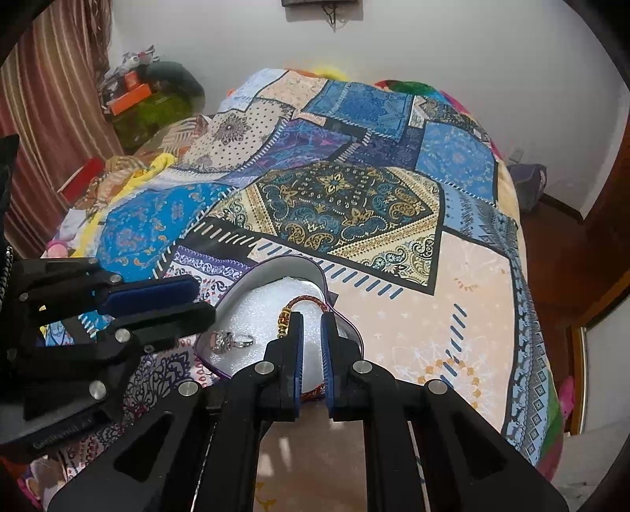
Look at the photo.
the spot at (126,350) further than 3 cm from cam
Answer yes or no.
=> Yes
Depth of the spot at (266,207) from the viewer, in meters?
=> Somewhere near 0.240 m.
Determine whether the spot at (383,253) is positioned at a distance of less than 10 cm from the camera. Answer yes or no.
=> No
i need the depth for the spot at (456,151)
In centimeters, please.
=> Approximately 44.3 cm.
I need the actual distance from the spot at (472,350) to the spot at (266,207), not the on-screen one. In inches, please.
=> About 9.0 in apart.
